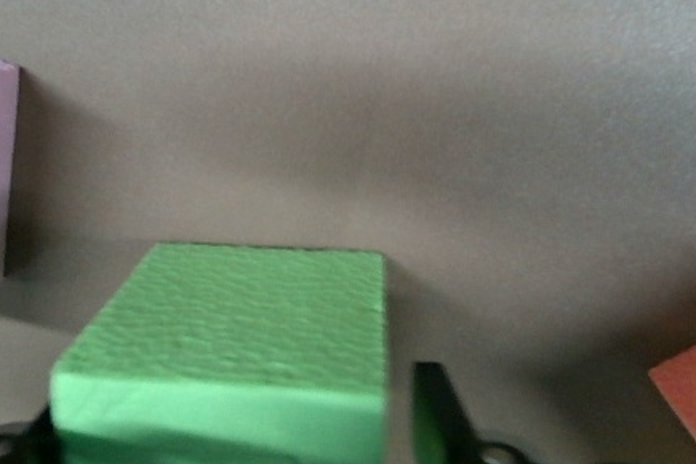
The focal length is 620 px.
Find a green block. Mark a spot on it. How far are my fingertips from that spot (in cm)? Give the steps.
Where the fingertips would meet: at (263, 403), depth ≈ 16.4 cm
Green block: at (226, 392), depth ≈ 10.9 cm
Forward = object depth − fingertip depth = 10.9 − 16.4 = -5.5 cm
Right of the fingertips ≈ -0.3 cm
Down from the fingertips ≈ -2.3 cm
Straight-line distance = √(forward² + right² + down²) = √((-5.5)² + (-0.3)² + (-2.3)²) = 6.0 cm
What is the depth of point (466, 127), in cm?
15.1
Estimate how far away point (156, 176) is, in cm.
16.1
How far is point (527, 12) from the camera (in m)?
0.142
